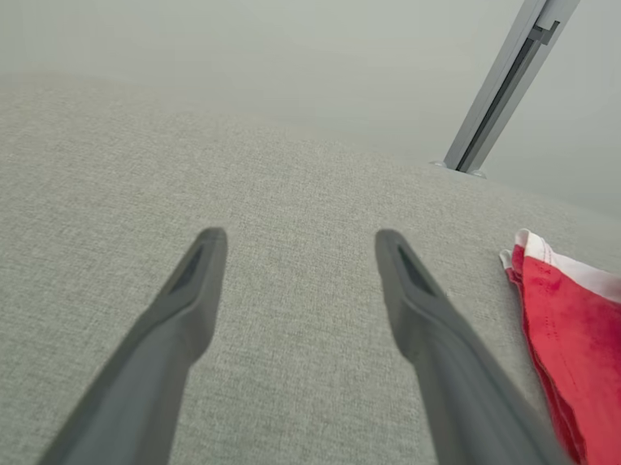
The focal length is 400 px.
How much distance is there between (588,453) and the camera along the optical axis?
17.7cm

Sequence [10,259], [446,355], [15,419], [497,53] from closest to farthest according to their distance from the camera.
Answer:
[446,355]
[15,419]
[10,259]
[497,53]

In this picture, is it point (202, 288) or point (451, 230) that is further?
point (451, 230)

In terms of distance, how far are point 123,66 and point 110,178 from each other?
20.46 inches

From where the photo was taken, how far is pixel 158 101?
387mm

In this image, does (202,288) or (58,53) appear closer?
(202,288)

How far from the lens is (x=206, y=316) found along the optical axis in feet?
0.274

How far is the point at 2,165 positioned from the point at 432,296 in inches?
11.38

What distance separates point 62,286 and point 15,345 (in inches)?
1.34

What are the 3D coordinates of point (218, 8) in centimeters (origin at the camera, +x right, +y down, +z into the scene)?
(-14.4, -35.0, 60.0)

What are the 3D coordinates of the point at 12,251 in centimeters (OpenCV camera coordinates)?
(-15.3, 1.0, 20.2)

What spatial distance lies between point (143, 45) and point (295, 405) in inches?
26.55

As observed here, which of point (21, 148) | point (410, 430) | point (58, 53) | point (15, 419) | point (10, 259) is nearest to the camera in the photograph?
point (15, 419)

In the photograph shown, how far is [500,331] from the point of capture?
0.755 ft

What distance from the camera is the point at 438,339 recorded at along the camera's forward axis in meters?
0.073

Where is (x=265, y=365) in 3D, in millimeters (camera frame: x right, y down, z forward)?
(-21, 61, 185)

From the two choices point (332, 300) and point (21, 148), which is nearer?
point (332, 300)

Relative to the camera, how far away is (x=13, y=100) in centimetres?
33.0

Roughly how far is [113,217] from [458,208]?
0.868 ft

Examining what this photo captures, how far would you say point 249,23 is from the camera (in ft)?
1.996

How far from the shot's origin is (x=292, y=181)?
0.311 meters

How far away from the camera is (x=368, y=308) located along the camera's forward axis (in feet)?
0.731

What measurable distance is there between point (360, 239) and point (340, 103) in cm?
46.1
